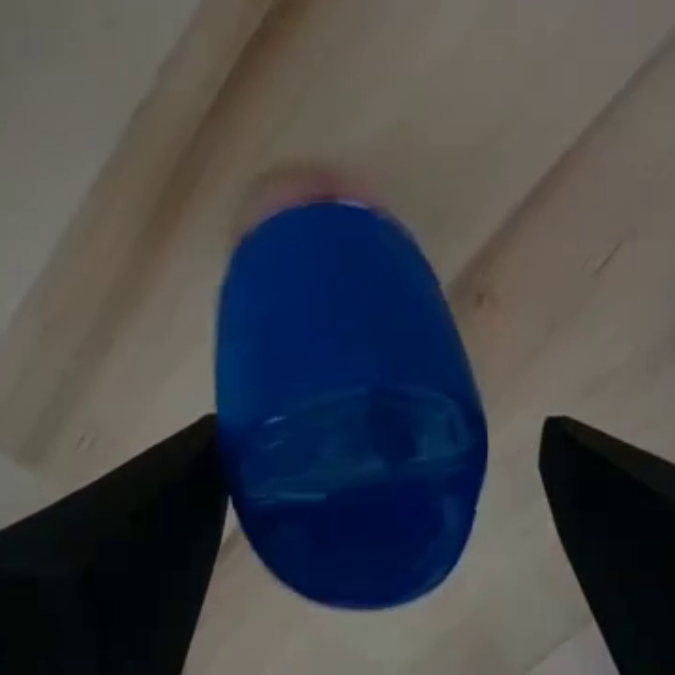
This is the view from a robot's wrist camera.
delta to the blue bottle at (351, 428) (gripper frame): Left by 1 cm; up by 1 cm; back by 2 cm
